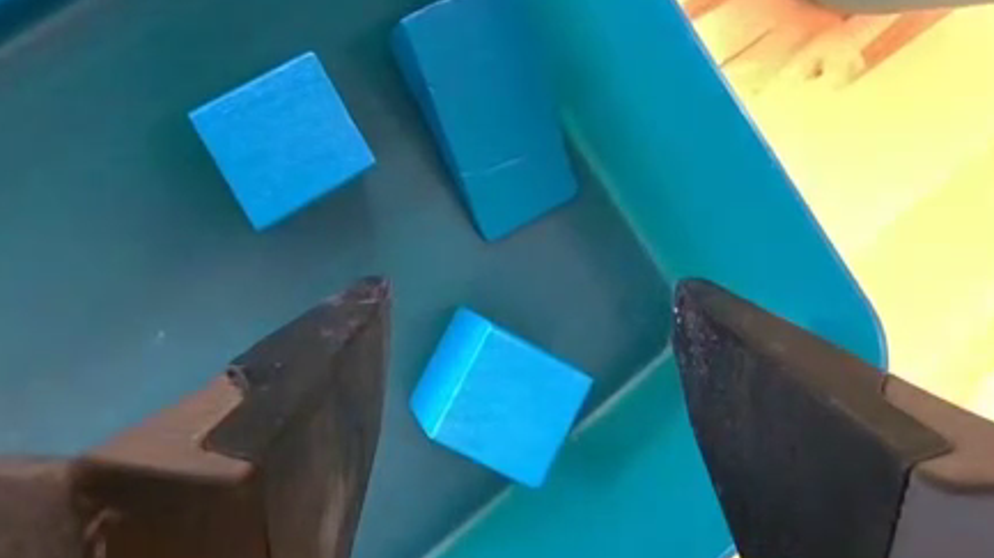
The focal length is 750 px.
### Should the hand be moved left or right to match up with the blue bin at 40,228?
left

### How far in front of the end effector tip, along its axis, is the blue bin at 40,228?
6.6 cm

